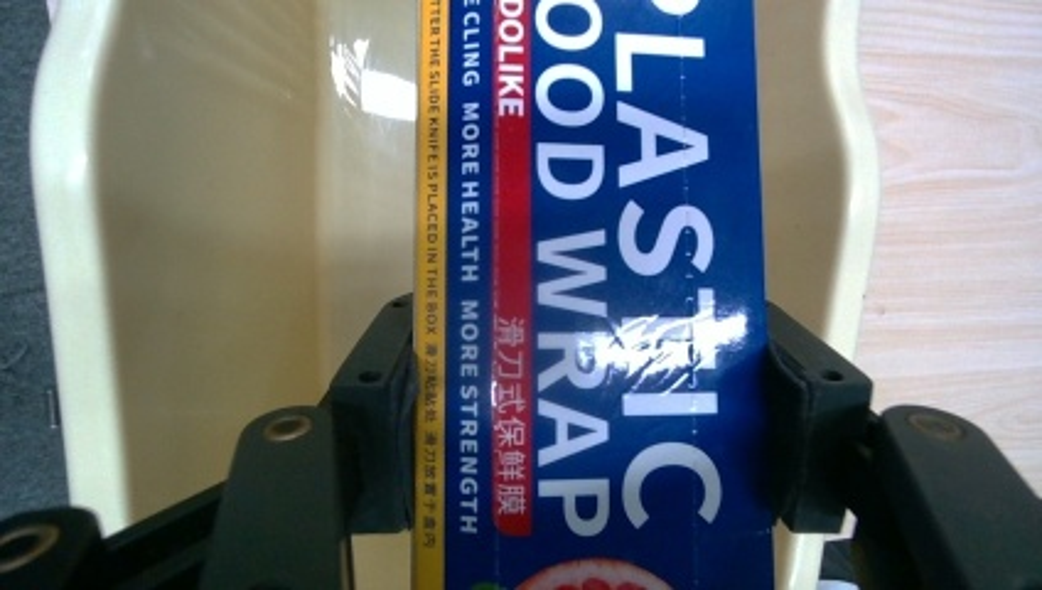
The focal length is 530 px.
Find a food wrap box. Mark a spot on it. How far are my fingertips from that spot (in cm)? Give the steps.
Where the fingertips would meet: at (569, 325), depth ≈ 11.2 cm
Food wrap box: at (591, 333), depth ≈ 8.0 cm
Ahead = object depth − fingertip depth = 8.0 − 11.2 = -3.2 cm
Right of the fingertips ≈ 0.0 cm
Down from the fingertips ≈ -0.1 cm
Straight-line distance = √(ahead² + right² + down²) = √((-3.2)² + 0.0² + (-0.1)²) = 3.2 cm
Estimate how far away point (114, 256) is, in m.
0.103
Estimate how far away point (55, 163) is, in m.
0.095
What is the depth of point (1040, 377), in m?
0.341
